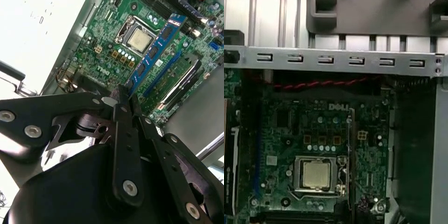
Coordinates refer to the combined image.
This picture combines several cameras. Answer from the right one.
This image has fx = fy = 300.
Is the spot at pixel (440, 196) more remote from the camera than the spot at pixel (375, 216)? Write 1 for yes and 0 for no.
0

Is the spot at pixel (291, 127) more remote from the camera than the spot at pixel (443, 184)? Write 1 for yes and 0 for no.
1

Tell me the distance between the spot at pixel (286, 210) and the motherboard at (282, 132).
97 mm

